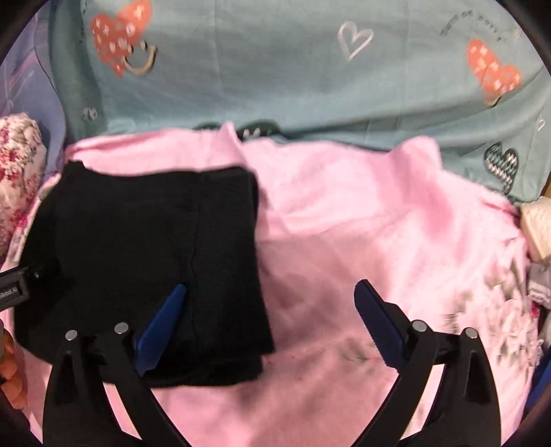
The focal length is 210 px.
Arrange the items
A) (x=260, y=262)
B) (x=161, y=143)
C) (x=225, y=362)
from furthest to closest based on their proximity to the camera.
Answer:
(x=161, y=143) → (x=260, y=262) → (x=225, y=362)

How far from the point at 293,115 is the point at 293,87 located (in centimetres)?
4.0

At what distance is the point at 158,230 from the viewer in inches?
5.50

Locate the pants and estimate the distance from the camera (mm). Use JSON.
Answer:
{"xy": [137, 247], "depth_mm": 130}

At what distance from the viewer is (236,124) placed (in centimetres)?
26.7

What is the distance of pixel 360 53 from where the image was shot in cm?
18.3

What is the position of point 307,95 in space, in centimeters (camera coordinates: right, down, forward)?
(4.4, -16.7, 23.7)

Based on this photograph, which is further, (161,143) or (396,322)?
(161,143)

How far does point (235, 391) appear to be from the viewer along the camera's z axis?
0.107m

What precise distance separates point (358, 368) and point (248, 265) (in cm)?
11.1

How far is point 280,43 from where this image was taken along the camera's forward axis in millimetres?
187

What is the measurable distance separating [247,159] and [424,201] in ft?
0.647

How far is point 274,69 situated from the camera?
0.216m

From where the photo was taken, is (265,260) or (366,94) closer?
(265,260)

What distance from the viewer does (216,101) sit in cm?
26.1

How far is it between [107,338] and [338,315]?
141 millimetres

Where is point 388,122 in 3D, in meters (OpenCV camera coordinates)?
(0.157, -0.138, 0.234)

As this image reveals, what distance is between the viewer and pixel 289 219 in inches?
7.28
